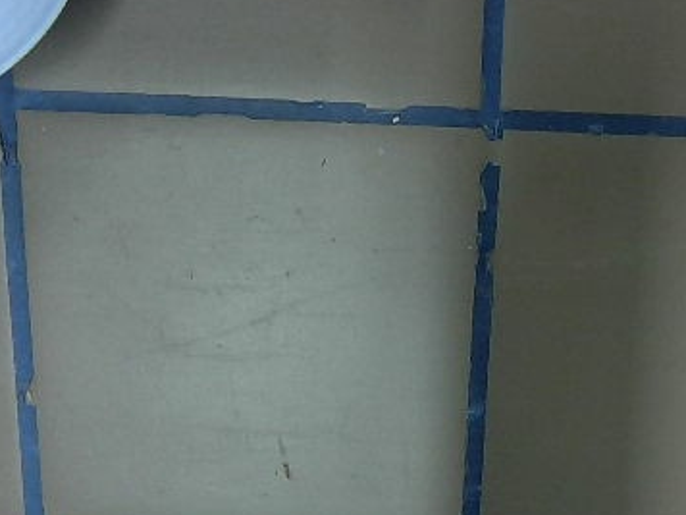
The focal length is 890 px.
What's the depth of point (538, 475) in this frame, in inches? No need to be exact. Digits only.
19
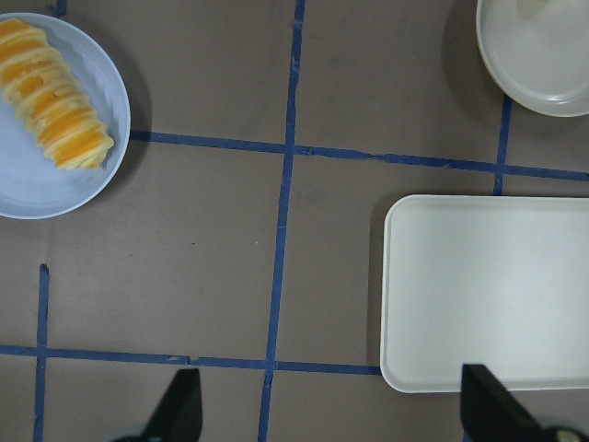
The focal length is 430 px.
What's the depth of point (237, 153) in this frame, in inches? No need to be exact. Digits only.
18
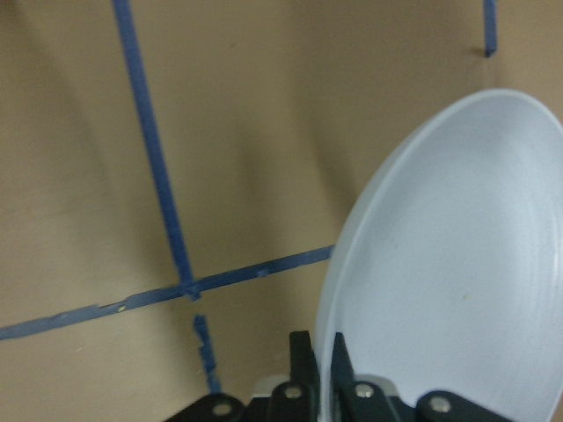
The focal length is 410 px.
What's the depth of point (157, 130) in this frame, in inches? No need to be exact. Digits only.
10
